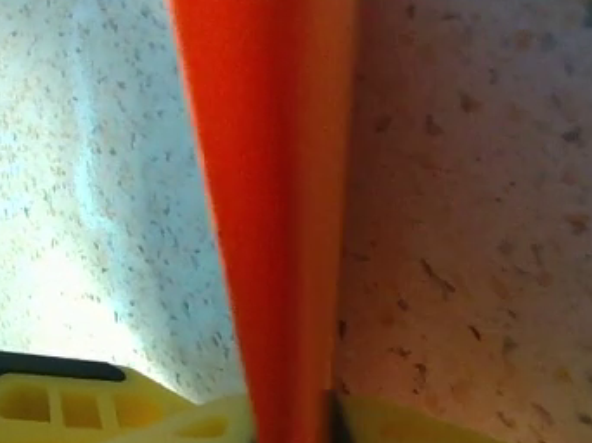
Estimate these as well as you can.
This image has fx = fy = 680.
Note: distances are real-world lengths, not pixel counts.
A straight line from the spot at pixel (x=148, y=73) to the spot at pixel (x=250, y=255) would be 8.2 cm long.
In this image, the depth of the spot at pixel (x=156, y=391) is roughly 15.0 cm.
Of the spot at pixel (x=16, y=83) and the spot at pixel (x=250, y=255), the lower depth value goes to the spot at pixel (x=250, y=255).
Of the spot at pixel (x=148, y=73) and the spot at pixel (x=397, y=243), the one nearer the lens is the spot at pixel (x=397, y=243).
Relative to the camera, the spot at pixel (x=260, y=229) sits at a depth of 8.8 cm.
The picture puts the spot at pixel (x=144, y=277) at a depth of 18.2 cm.
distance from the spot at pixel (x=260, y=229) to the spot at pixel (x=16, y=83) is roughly 17.4 cm
